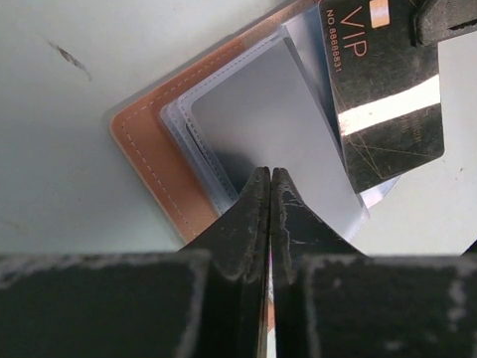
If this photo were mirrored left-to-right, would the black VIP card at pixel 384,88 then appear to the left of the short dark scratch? Yes
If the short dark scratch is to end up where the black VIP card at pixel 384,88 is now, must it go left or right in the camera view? Right
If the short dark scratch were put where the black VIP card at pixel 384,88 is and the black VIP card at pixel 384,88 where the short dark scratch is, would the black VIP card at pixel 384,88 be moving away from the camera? No
